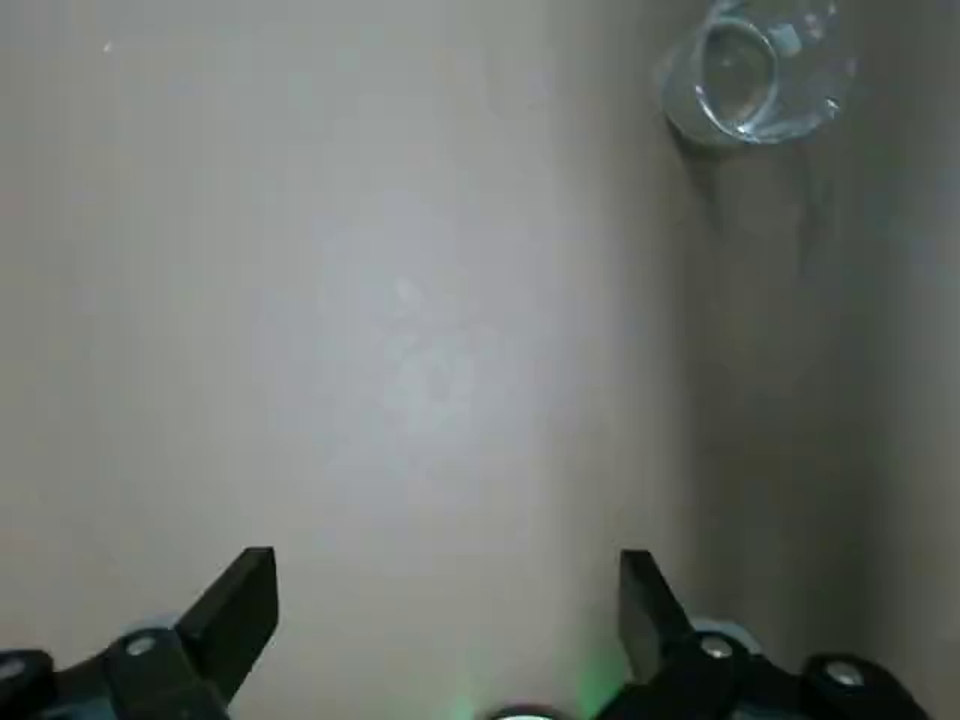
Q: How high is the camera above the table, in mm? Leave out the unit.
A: 507
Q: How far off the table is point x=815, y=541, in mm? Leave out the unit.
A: 0
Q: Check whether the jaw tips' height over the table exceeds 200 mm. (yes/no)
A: yes
